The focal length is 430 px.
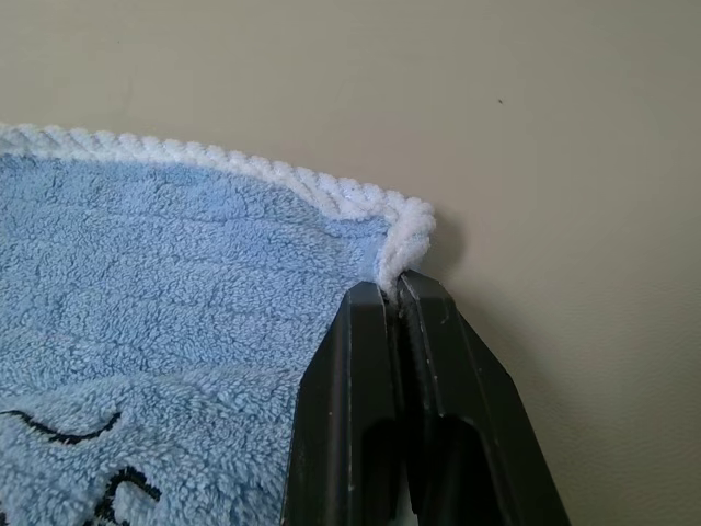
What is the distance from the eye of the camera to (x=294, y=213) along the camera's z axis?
4.25 inches

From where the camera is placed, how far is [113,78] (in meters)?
0.154

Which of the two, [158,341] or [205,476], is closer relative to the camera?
[205,476]

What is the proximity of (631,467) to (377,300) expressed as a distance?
61 millimetres

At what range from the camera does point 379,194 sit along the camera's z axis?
0.345ft

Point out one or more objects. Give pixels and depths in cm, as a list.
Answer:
- towel (165,252): 10.8 cm

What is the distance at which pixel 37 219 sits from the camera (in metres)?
0.117

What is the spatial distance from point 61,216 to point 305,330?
0.077m

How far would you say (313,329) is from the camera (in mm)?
93

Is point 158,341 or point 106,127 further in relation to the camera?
point 106,127

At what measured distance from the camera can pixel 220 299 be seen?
10.0cm

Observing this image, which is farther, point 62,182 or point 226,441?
point 62,182

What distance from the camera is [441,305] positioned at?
0.242 ft

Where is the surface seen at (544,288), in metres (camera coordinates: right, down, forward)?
(0.048, 0.006, 0.102)

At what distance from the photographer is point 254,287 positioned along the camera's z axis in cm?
10.0

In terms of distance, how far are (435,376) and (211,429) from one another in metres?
0.040

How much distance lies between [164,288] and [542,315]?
0.292 feet

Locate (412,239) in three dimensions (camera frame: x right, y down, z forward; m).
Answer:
(0.015, -0.005, 0.096)
